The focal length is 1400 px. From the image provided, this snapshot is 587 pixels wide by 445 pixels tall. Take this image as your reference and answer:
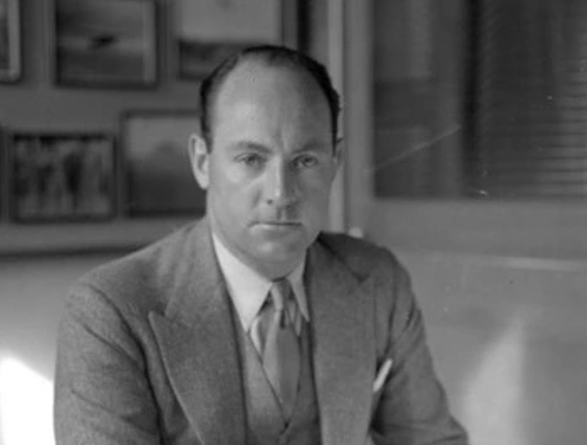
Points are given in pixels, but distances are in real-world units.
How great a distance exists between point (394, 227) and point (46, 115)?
1008 millimetres

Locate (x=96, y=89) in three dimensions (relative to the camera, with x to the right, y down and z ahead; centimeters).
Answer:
(-52, -35, 373)

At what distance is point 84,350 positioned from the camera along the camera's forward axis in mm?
2090

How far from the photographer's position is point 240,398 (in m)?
2.24

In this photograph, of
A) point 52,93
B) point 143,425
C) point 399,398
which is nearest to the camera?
point 143,425

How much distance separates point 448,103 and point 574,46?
0.44 m

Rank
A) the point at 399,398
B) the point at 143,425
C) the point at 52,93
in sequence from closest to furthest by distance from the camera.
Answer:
1. the point at 143,425
2. the point at 399,398
3. the point at 52,93

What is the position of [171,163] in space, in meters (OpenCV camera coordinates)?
(-0.34, -0.16, 3.88)

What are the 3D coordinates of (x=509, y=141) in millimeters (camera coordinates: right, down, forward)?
(560, -209, 3646)

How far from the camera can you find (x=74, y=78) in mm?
3678

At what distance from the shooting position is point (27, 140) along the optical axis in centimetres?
359

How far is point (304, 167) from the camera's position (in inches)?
86.9

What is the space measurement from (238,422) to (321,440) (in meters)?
0.18

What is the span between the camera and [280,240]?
2.24 metres

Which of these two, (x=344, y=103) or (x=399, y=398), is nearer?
(x=399, y=398)

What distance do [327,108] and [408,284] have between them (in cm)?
40

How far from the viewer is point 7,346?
358 cm

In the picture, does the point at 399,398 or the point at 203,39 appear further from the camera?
the point at 203,39

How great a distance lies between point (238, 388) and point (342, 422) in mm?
198

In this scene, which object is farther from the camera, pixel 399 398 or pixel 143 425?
pixel 399 398

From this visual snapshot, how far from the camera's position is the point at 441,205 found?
381 cm

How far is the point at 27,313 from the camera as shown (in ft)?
11.8

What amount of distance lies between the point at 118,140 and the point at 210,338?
1.65 metres
